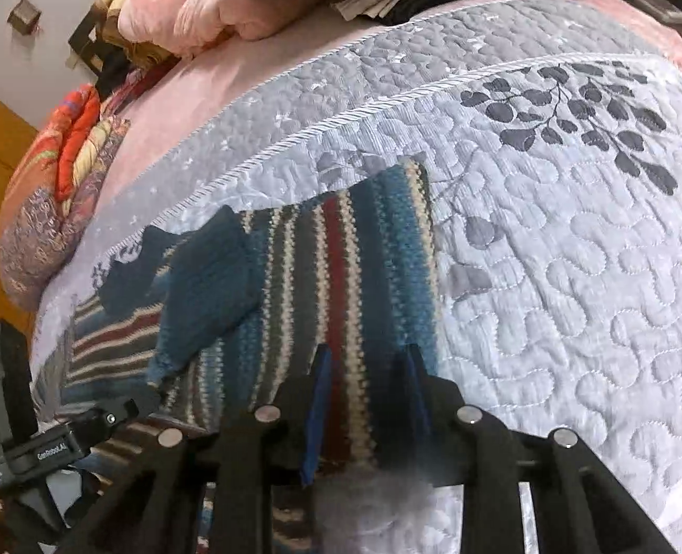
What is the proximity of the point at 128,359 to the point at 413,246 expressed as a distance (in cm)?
31.9

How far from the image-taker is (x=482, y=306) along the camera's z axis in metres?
0.16

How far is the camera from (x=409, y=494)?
13.9 centimetres

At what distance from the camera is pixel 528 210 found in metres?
0.17

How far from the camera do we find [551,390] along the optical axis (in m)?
0.13

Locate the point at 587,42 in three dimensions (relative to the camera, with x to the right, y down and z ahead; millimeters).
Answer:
(235, -233, 180)

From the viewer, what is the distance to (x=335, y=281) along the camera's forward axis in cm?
16.5

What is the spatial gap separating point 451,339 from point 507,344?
3.1cm

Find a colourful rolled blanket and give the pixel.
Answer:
[61, 184]

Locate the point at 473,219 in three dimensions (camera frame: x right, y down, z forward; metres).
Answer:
(0.078, -0.035, 0.179)

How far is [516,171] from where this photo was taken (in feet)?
0.58

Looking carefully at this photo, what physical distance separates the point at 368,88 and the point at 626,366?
0.982 feet

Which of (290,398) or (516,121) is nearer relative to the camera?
(290,398)

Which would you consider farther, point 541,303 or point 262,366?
point 262,366

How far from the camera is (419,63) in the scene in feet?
0.83

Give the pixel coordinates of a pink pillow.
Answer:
(197, 4)

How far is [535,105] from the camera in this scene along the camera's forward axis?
184 millimetres

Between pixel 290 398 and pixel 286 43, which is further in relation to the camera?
pixel 286 43

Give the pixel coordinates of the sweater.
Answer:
(344, 268)

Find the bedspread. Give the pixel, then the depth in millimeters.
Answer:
[601,299], 130 millimeters

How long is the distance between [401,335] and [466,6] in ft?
1.30
